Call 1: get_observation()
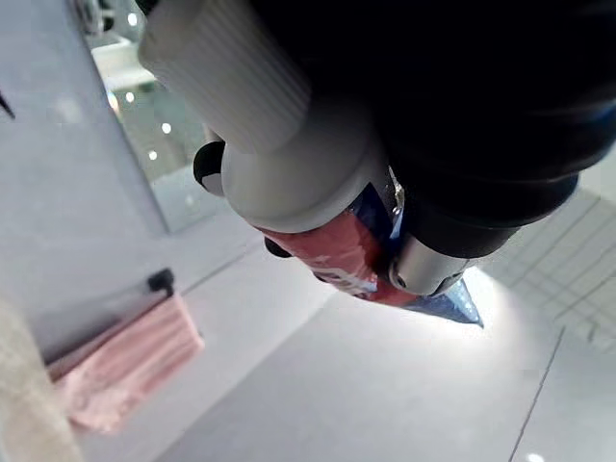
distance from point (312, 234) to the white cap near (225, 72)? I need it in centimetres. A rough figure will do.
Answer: 4 centimeters
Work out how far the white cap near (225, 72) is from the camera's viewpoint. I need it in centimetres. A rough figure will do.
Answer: 5 centimeters
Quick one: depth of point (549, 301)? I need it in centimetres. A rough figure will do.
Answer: 125 centimeters
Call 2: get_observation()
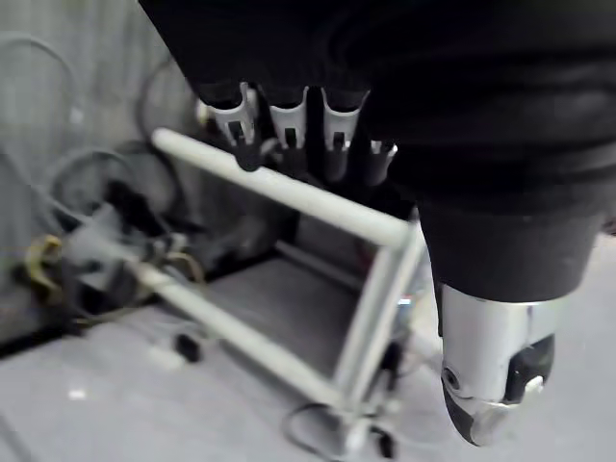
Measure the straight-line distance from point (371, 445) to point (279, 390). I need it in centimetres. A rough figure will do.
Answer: 24 centimeters
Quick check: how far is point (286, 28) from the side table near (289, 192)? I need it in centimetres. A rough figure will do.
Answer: 55 centimeters
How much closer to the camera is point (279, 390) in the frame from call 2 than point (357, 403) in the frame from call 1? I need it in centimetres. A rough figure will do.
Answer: 37 centimeters
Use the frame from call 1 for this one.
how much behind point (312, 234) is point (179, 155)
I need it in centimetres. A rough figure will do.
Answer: 49 centimeters
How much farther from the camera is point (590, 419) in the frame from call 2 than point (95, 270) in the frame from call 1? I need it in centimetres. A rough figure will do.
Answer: 14 centimeters
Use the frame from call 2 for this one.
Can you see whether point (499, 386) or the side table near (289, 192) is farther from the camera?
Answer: The side table near (289, 192)
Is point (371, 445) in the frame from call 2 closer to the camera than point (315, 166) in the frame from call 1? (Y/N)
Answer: N
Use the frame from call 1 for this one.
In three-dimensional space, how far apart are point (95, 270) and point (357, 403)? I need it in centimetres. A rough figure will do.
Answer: 94 centimeters
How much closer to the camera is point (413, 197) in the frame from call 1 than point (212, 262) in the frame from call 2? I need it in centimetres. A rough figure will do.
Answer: 107 centimeters
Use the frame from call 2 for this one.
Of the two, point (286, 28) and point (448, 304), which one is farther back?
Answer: Point (448, 304)
